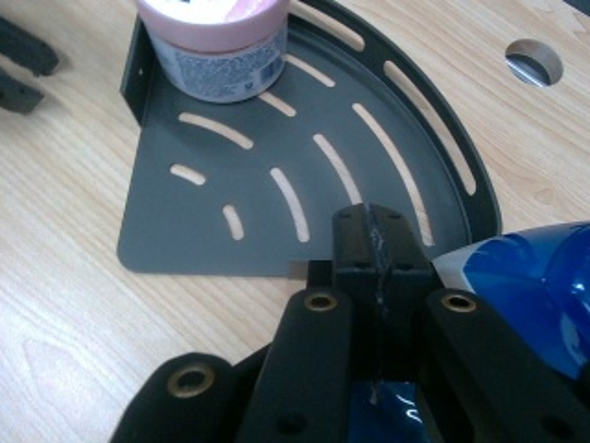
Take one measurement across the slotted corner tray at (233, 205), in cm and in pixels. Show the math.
Actual span ≈ 20.9 cm
Edges: (137, 156), (455, 119)
Apparent span = √((455 - 137)² + (156 - 119)²) = 320 px
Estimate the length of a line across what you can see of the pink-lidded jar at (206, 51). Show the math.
Actual span ≈ 8.1 cm
Edges: (157, 51), (284, 51)
Apparent span = 284 - 157 = 127 px
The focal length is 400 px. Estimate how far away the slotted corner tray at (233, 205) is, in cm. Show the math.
Depth = focal length × actual span / apparent span = 400 × 20.9 / 320 = 26.1 cm
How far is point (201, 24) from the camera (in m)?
0.22
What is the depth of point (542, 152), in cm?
29.9
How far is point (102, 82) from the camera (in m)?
0.28
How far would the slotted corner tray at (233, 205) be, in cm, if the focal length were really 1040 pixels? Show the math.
Depth = focal length × actual span / apparent span = 1040 × 20.9 / 320 = 67.9 cm
